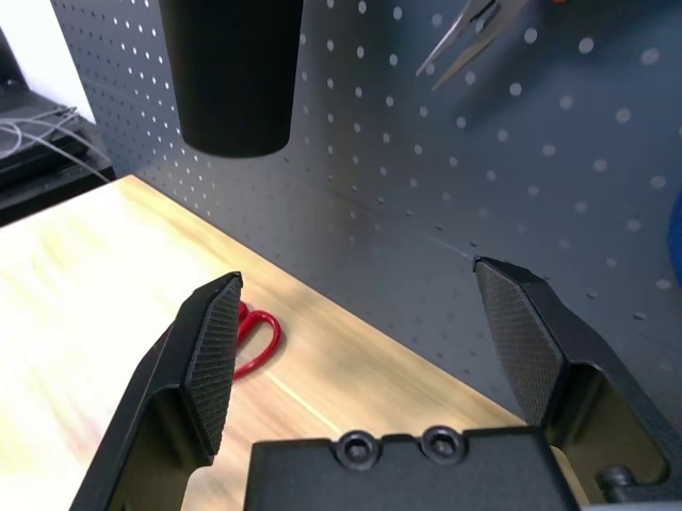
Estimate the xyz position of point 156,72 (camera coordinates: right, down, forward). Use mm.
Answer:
(-186, -190, 431)

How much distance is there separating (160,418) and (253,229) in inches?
15.20

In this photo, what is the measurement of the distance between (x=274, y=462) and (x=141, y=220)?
1.688ft

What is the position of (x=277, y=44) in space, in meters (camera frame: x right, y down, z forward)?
(-0.027, -0.098, 0.192)

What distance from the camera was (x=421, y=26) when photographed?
23.4 centimetres

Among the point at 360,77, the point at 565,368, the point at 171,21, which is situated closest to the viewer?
the point at 565,368

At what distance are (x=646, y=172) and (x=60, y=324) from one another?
469mm

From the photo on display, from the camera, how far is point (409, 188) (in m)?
0.30

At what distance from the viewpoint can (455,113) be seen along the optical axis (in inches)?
9.81

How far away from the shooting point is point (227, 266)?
0.46 m

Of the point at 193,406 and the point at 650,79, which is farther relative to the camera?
the point at 650,79

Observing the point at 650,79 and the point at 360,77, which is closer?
the point at 650,79

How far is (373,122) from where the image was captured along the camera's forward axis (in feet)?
0.95

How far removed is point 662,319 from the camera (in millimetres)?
235

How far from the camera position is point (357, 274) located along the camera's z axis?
385mm

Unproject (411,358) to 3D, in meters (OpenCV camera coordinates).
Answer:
(0.068, 0.091, 0.373)

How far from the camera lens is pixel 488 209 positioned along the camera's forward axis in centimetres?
26.8

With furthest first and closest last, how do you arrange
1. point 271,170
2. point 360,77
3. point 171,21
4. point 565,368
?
point 271,170 → point 360,77 → point 171,21 → point 565,368

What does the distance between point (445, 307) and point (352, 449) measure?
282 mm

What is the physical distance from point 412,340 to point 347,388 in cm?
7.3

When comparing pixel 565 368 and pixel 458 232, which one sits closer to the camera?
pixel 565 368

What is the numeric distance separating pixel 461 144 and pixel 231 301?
7.61 inches

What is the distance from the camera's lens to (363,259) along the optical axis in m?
0.37
